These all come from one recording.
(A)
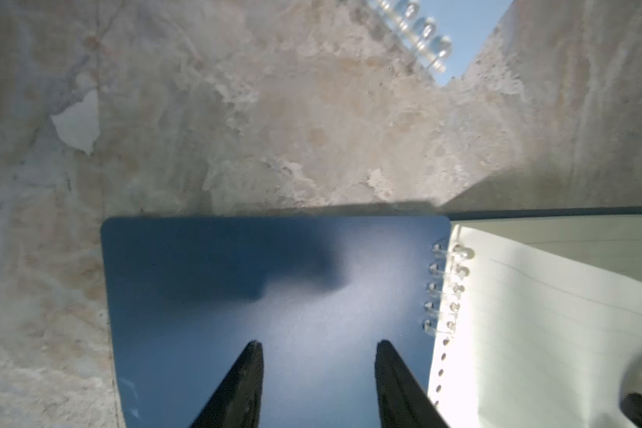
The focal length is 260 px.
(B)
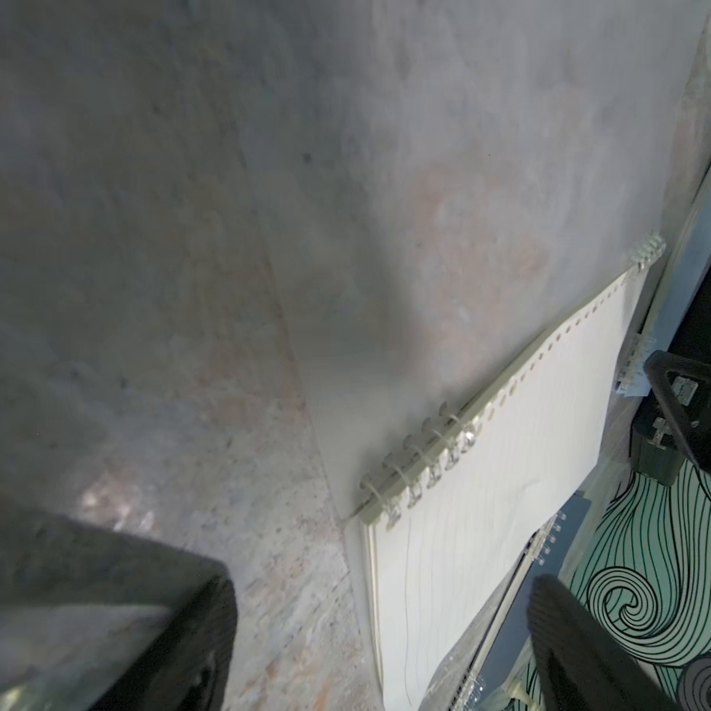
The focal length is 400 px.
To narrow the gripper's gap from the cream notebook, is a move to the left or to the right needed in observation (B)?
right
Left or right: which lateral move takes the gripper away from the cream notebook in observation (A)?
left
